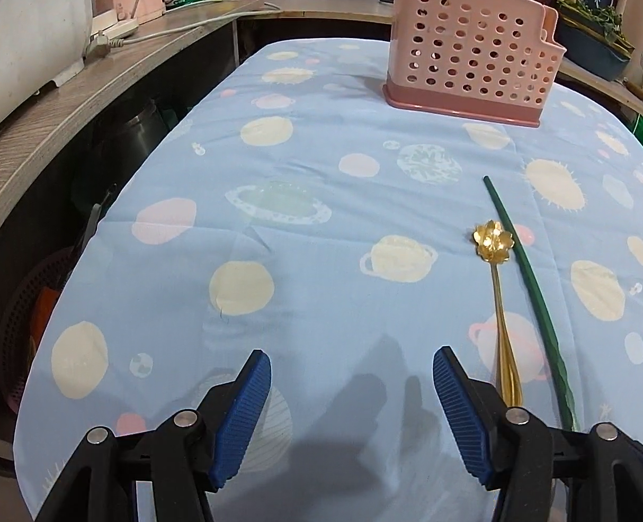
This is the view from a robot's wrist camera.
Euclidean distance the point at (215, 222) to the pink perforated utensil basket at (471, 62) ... 27.4 cm
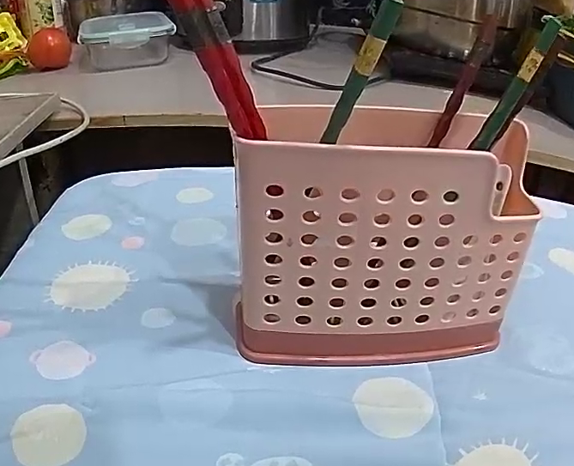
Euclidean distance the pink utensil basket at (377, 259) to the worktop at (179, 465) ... 15.8 cm
